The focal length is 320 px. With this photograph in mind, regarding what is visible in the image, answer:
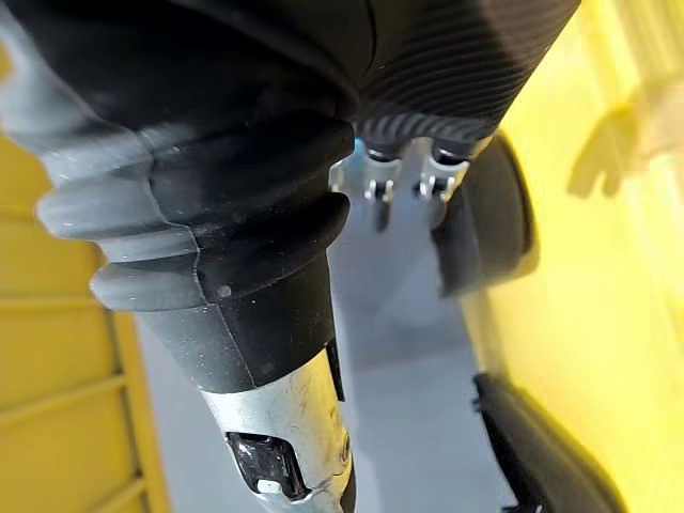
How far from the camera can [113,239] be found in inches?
2.49

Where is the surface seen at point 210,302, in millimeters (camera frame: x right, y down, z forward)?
(-26, 7, 69)

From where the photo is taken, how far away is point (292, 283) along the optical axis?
0.07 metres

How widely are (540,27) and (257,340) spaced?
0.10m

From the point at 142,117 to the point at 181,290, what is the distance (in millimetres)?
33

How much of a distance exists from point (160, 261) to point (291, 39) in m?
0.05

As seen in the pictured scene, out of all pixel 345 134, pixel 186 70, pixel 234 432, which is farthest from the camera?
pixel 234 432

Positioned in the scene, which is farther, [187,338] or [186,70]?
[187,338]

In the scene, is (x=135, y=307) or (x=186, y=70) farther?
(x=135, y=307)

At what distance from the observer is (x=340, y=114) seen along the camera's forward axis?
6.6 centimetres

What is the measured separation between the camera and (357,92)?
0.227 feet

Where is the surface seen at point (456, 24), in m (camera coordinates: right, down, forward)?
(0.024, -0.049, 0.064)

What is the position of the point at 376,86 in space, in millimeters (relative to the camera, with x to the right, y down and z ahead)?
(11, -46, 80)

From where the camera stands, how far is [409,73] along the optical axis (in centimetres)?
7.8

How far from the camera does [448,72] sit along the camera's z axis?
80mm

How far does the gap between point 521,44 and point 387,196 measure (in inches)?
4.07

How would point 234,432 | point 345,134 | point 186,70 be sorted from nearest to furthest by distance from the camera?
point 186,70 → point 345,134 → point 234,432

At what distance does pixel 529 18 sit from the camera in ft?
0.24

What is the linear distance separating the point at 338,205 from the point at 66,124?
0.05 m

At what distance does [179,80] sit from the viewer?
0.04 meters

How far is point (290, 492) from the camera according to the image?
0.339ft
